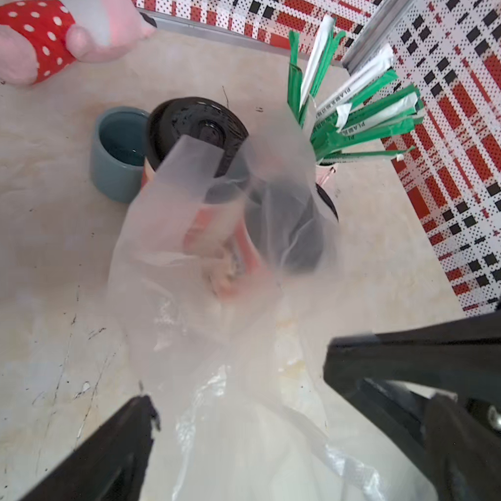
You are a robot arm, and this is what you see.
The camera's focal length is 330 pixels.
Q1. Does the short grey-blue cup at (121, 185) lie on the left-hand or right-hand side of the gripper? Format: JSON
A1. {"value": "left"}

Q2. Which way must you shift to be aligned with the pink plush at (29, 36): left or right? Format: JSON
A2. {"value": "left"}

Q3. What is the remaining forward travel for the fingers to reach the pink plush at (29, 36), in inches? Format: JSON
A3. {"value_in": 13}

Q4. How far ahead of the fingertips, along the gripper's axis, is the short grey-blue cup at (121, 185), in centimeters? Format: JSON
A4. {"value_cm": 27}

